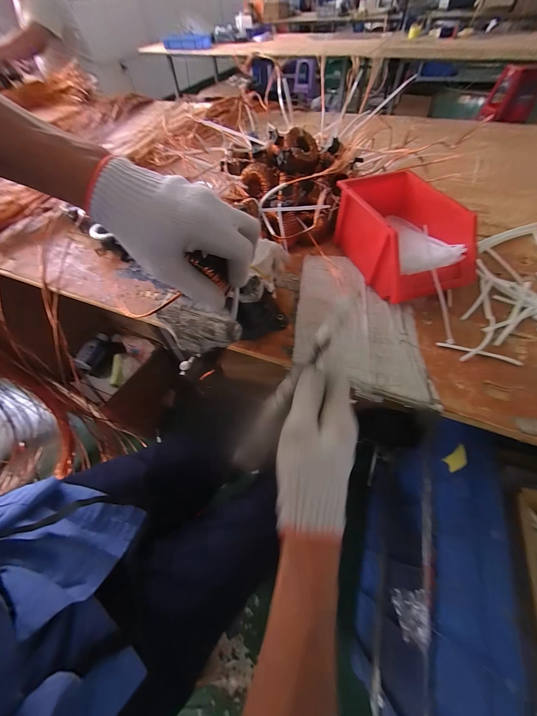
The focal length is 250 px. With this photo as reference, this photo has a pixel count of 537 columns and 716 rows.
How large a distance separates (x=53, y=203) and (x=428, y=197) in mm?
804

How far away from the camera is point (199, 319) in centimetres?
28.7

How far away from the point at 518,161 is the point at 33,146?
1093 mm

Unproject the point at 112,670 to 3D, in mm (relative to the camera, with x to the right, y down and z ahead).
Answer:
(-193, 385, 311)

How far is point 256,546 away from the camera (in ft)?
1.356

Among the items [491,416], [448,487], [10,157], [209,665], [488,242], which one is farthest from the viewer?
[209,665]

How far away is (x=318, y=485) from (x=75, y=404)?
1.047 meters

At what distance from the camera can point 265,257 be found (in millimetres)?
357

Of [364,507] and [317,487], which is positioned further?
[364,507]

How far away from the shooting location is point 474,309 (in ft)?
1.381

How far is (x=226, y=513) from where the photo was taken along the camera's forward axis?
450mm

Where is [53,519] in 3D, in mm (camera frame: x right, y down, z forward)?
(-292, 220, 343)

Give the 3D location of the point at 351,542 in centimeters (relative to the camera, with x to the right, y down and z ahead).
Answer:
(29.3, 65.1, 89.3)

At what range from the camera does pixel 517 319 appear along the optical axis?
0.406 metres

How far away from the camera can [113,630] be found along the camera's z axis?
329 millimetres

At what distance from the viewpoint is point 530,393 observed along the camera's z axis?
1.119 ft

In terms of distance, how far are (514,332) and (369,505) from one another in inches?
29.86

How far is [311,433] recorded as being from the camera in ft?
0.716

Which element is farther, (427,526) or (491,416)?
(427,526)

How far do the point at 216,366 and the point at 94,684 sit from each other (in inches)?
31.81

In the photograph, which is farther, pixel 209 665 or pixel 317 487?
pixel 209 665

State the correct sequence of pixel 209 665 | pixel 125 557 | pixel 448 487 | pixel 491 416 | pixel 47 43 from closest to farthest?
1. pixel 491 416
2. pixel 125 557
3. pixel 448 487
4. pixel 209 665
5. pixel 47 43

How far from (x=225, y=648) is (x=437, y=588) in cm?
71.7
